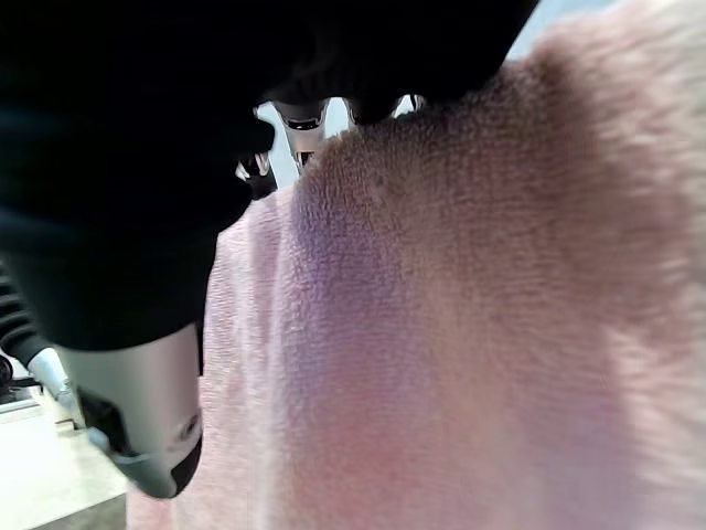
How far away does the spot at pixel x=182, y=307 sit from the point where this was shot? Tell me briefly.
7.8 cm.

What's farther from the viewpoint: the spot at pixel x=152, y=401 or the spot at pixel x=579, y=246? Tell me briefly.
The spot at pixel x=579, y=246, it's more distant.

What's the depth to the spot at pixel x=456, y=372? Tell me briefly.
Roughly 13.2 cm.

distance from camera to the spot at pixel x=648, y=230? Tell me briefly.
Looks like 10.0 cm.

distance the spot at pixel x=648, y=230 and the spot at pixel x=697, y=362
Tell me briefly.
Around 3.9 cm.

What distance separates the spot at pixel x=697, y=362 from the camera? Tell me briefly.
Estimated at 9.4 cm.

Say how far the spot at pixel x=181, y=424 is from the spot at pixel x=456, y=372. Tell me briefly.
Best guess: 9.5 cm.

